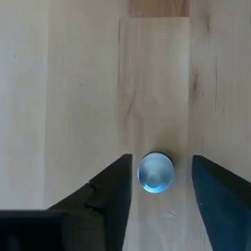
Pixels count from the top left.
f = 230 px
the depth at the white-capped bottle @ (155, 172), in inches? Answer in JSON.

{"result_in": 3.9}

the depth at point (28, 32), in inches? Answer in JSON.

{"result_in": 6.2}

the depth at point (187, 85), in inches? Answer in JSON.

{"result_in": 5.4}

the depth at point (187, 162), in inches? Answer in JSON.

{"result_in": 5.3}

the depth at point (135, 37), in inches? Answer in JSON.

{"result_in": 5.6}

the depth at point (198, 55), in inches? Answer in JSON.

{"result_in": 5.3}

